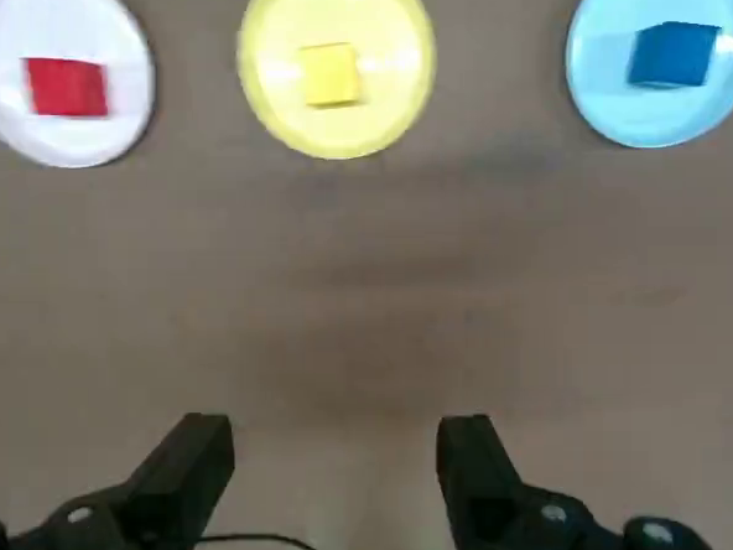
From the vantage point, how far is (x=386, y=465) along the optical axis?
0.629m

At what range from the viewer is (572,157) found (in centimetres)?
50.3

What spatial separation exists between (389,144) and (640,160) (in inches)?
10.54

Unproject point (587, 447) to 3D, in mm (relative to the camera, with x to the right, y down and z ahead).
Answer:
(288, 225, 620)

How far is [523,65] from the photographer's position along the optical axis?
1.557ft

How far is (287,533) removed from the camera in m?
0.669

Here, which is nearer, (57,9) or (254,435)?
(57,9)

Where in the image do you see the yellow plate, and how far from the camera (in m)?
(268, 76), 0.473 m

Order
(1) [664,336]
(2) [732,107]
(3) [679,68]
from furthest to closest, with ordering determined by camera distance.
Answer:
1. (1) [664,336]
2. (2) [732,107]
3. (3) [679,68]

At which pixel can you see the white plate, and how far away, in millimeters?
(5, 45), 466 millimeters

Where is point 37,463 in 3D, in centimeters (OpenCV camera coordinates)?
(-43.9, 25.2, 63.7)

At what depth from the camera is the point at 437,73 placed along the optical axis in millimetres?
478

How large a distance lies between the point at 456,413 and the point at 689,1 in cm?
50.0

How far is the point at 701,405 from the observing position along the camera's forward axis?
0.600 meters

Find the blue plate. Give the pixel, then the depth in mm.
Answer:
[603,96], 478 mm

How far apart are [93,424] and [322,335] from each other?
0.327 metres

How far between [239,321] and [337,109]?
265 mm

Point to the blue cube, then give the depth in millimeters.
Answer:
(674, 55), 429 millimeters

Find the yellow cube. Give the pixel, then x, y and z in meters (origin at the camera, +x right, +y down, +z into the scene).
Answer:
(329, 73), at (-0.033, -0.182, 0.430)

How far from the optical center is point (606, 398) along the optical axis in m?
0.596

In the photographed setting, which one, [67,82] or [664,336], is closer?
[67,82]

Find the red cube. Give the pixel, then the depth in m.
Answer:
(67, 86), 0.440 m

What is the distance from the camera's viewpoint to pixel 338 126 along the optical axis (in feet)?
1.599
